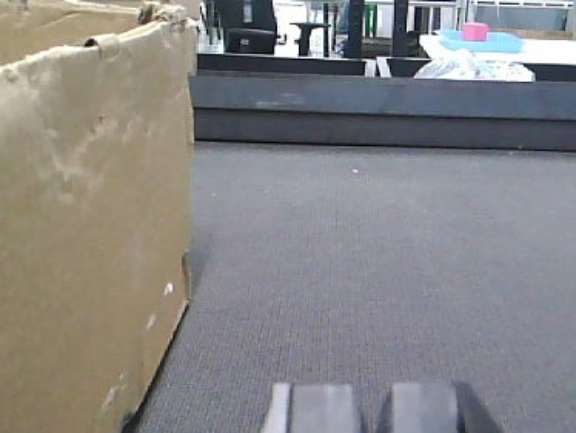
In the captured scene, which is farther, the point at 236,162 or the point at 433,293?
the point at 236,162

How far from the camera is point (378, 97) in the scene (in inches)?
35.20

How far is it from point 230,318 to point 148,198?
0.14 meters

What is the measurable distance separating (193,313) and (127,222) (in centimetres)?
16.4

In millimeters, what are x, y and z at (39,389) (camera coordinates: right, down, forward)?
(-81, 57, 262)

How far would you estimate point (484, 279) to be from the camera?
1.813 ft

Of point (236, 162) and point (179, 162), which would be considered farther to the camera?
point (236, 162)

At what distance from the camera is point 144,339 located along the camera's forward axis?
0.40m

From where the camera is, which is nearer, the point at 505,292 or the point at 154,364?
the point at 154,364

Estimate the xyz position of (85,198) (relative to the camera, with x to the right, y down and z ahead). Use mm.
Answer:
(-76, -7, 300)

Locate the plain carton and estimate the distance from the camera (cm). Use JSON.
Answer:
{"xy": [46, 273], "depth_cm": 26.3}

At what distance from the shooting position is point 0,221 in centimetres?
22.6

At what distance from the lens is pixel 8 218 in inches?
9.10

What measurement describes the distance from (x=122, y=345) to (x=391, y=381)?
5.95 inches

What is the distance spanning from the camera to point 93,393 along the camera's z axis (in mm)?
321

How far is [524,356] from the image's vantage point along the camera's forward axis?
445 mm

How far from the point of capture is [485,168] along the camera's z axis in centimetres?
82.6

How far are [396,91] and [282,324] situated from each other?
0.47 metres
